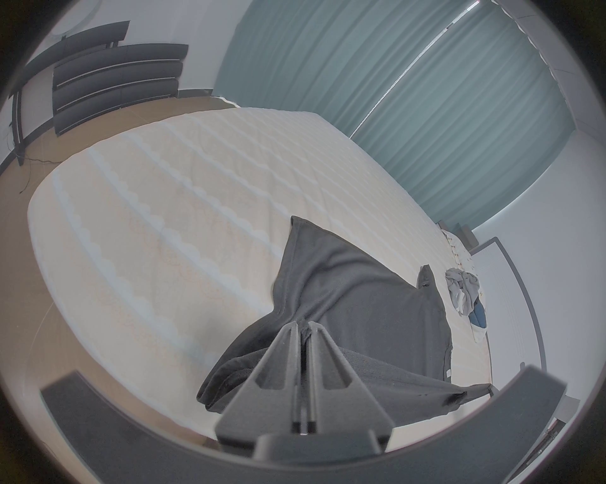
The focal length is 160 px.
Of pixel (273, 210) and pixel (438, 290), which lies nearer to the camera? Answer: pixel (273, 210)
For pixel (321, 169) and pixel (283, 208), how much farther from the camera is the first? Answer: approx. 17.9 centimetres
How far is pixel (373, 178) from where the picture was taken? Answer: approx. 74.3 centimetres
